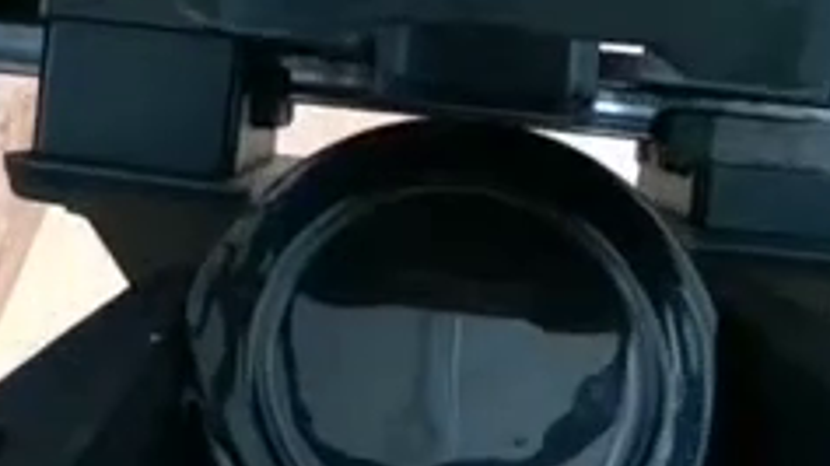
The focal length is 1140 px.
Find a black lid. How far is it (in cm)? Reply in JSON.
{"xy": [450, 369], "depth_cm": 8.7}
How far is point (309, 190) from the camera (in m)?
0.094
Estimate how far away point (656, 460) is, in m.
0.085
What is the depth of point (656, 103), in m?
0.134
